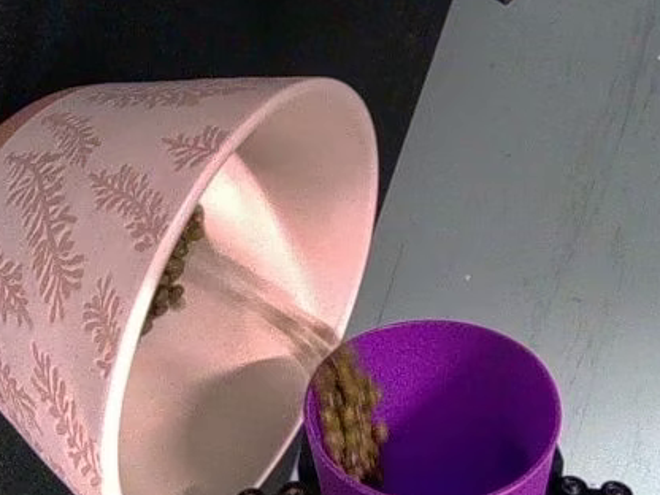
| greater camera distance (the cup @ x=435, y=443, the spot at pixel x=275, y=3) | The spot at pixel x=275, y=3 |
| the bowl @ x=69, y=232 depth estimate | 0.13 m |
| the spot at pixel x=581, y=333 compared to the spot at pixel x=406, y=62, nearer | The spot at pixel x=406, y=62 |
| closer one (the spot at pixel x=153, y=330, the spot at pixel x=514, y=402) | The spot at pixel x=514, y=402 |
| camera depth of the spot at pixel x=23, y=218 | 0.14 m |
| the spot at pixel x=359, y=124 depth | 0.19 m |
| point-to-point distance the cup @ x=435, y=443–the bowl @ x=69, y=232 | 0.10 m |
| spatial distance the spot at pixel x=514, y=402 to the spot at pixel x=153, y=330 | 0.14 m |
